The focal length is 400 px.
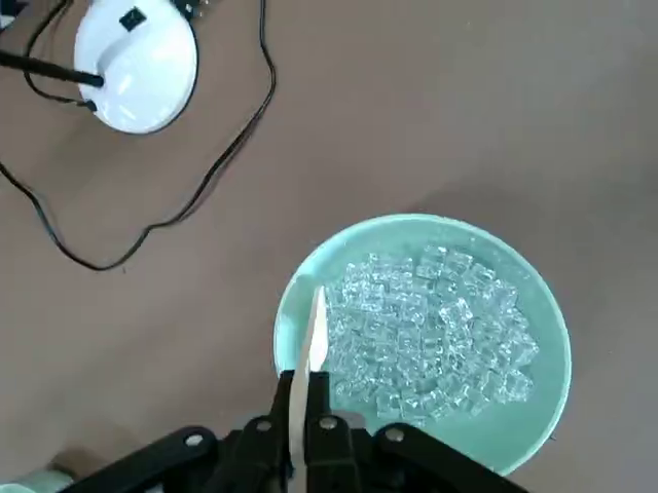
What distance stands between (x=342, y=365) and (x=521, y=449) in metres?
0.142

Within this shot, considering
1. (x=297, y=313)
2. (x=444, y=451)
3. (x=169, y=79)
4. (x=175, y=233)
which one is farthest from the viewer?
(x=175, y=233)

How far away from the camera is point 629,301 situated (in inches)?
12.53

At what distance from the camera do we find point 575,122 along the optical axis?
312 mm

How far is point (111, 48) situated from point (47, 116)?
0.139 metres

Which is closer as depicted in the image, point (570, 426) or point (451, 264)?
point (451, 264)

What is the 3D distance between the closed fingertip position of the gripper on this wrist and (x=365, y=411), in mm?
190

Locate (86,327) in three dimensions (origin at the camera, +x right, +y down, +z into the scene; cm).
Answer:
(-28.6, 9.3, 46.4)

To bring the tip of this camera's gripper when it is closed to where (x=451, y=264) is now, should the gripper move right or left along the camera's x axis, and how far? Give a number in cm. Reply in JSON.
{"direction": "right", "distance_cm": 10.3}

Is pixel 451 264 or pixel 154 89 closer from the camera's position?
pixel 451 264

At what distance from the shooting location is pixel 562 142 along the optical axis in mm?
316

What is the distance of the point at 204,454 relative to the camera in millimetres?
99

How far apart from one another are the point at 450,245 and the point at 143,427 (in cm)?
40.6

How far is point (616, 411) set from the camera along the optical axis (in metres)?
0.331

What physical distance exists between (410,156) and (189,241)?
239mm

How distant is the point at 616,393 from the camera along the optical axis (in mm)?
329

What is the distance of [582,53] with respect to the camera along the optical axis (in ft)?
1.000

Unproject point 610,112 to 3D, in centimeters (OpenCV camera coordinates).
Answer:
(21.6, -10.5, 30.5)

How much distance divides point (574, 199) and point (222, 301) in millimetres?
336

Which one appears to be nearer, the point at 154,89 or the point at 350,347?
the point at 350,347

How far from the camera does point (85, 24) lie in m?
0.377

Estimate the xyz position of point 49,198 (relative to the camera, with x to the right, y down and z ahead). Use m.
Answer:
(-0.322, -0.057, 0.453)

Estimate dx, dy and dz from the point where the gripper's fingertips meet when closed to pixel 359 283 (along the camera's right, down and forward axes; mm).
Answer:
(33, -25, 175)

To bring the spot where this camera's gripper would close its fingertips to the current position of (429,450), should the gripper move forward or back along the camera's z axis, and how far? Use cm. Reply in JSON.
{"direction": "back", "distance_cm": 6.1}

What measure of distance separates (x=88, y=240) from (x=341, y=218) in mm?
294

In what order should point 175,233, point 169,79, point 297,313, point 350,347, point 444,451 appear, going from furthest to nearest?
point 175,233, point 169,79, point 350,347, point 297,313, point 444,451

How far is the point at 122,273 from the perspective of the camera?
1.447 feet
